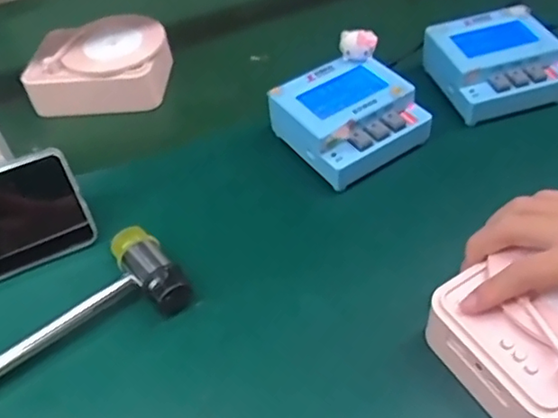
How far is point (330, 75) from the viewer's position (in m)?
0.514

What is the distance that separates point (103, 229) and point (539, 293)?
31.6 centimetres

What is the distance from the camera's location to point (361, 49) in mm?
507

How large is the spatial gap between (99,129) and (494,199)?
0.401m

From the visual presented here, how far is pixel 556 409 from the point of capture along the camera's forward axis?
307mm

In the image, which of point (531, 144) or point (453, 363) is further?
point (531, 144)

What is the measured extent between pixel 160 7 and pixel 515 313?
2.184 ft

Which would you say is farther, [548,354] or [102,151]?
[102,151]

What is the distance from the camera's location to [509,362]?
329 millimetres

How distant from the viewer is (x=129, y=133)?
2.092ft

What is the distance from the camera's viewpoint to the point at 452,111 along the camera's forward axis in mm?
539

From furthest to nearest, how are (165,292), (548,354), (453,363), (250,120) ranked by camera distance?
(250,120), (165,292), (453,363), (548,354)

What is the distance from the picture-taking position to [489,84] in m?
0.502

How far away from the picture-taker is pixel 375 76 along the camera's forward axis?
0.507m

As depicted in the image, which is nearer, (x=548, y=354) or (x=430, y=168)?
(x=548, y=354)

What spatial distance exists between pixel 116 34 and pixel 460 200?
374 mm

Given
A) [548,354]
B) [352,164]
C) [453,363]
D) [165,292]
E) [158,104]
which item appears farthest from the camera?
[158,104]

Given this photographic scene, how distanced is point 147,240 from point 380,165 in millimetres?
192

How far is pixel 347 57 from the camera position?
0.512m

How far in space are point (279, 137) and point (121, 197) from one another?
0.462 feet

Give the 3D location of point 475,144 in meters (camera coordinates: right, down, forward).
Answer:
(0.175, -0.058, 0.525)

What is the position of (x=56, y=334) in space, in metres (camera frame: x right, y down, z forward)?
(-0.147, 0.082, 0.412)

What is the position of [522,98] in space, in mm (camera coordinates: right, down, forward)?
(212, -96, 509)
